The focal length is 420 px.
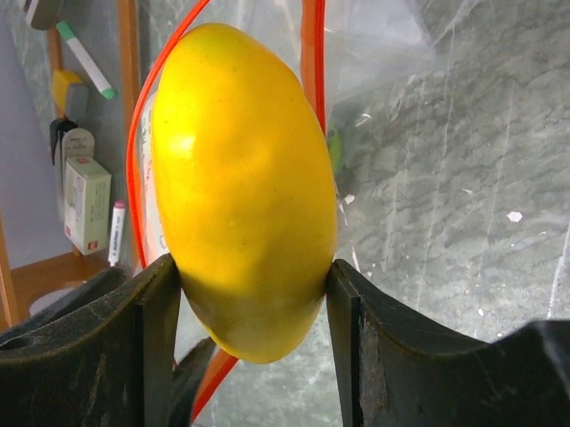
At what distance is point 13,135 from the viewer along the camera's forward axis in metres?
0.620

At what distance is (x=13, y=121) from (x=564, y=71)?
69.2 cm

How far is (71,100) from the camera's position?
0.487 meters

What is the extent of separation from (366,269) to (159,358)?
0.234 m

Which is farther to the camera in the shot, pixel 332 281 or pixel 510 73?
pixel 510 73

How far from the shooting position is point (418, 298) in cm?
30.3

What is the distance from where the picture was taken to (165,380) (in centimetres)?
11.9

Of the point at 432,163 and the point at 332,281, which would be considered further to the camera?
the point at 432,163

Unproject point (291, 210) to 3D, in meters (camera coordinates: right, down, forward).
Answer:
(0.001, -0.001, 0.106)

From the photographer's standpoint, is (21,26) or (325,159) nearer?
(325,159)

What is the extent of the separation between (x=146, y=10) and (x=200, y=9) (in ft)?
0.321

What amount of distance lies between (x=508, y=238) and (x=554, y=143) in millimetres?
60

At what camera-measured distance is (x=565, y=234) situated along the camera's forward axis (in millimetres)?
236

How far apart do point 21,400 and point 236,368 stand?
0.442 meters

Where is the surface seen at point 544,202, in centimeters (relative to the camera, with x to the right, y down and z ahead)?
(14.7, -0.6, 23.9)

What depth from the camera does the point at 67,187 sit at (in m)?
0.509

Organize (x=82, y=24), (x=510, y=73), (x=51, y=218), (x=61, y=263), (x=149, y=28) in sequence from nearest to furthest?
1. (x=510, y=73)
2. (x=149, y=28)
3. (x=82, y=24)
4. (x=61, y=263)
5. (x=51, y=218)

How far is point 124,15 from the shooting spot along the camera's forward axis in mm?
403

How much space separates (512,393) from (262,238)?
7.2 cm

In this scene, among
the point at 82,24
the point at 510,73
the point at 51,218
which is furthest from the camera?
the point at 51,218

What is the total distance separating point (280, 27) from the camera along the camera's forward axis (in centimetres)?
32.3

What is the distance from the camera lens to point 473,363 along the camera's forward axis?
4.2 centimetres

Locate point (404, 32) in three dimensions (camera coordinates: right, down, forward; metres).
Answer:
(0.075, -0.114, 0.266)
